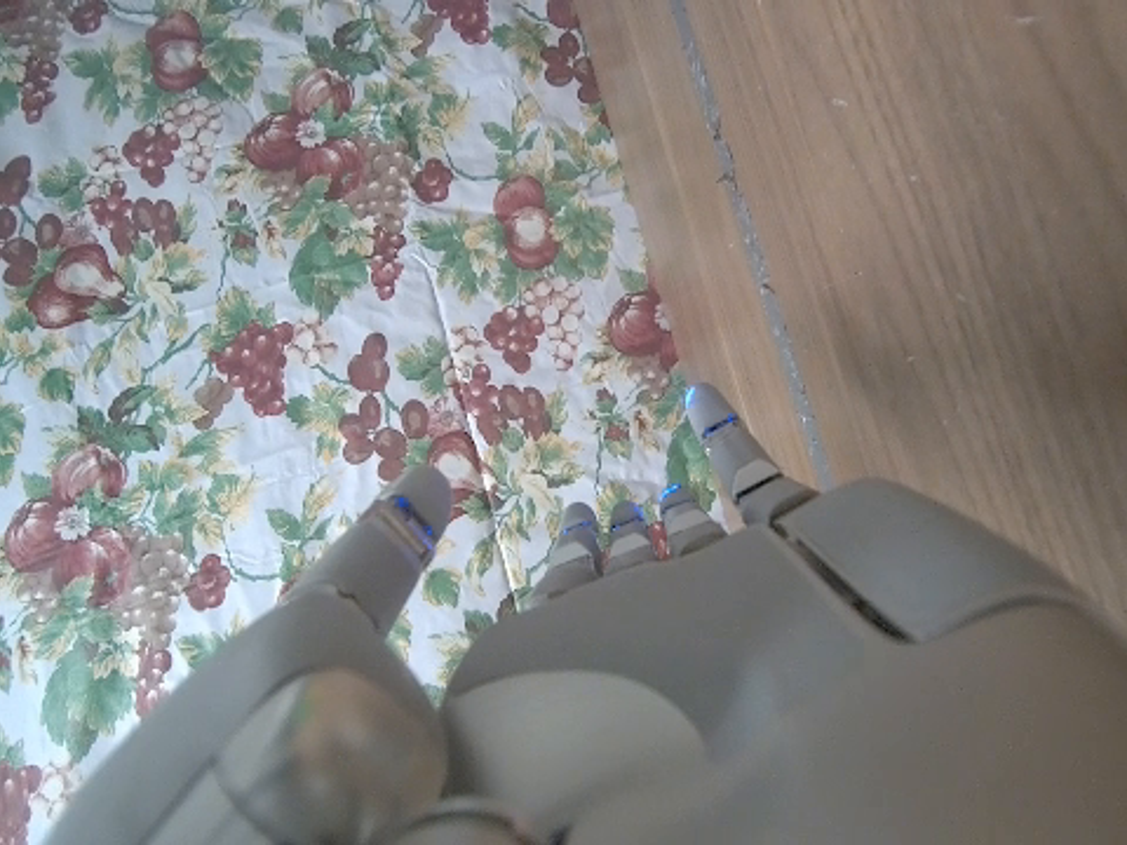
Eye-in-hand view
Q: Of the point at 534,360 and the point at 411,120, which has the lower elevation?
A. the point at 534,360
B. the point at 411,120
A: A. the point at 534,360
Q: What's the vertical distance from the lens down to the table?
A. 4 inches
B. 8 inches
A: A. 4 inches
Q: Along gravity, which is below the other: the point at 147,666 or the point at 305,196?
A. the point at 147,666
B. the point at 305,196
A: B. the point at 305,196
